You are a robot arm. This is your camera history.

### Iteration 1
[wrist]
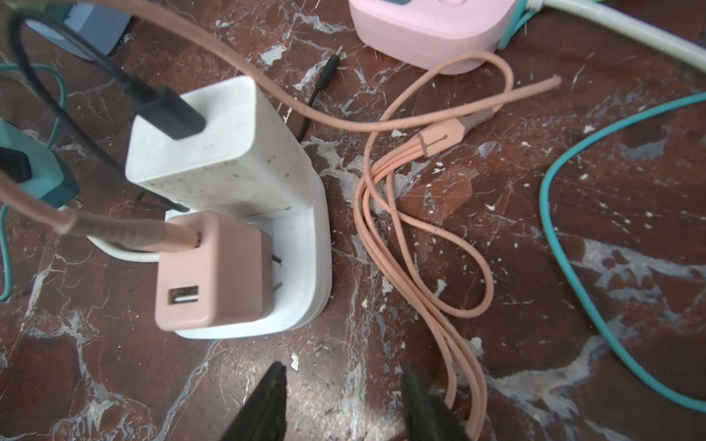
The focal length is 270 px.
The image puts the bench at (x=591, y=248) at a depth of 13.7 centimeters.

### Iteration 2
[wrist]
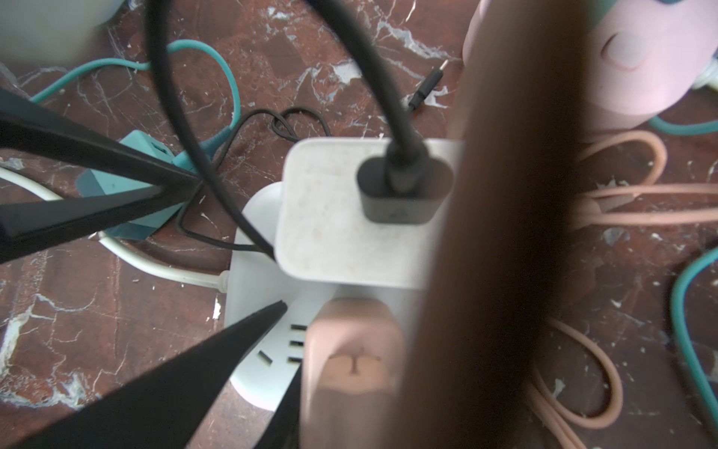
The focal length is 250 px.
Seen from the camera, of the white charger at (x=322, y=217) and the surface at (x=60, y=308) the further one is the surface at (x=60, y=308).
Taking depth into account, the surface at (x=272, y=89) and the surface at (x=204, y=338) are 14.9 centimeters apart.
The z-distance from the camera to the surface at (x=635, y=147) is 13.4 centimeters.
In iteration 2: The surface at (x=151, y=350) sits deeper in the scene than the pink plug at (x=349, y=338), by 8.8 centimeters.
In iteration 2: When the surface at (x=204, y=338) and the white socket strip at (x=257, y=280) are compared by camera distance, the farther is the surface at (x=204, y=338).
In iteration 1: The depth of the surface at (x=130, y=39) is 25.4 centimeters.
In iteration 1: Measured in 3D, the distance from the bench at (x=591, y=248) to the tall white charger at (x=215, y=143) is 17.3 centimeters.
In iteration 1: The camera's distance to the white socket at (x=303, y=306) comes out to 13.3 centimeters.
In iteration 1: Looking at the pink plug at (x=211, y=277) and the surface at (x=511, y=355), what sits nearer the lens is the pink plug at (x=211, y=277).
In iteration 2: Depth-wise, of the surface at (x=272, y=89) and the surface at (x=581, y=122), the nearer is the surface at (x=581, y=122).
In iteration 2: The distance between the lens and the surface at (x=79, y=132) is 8.4 centimeters.
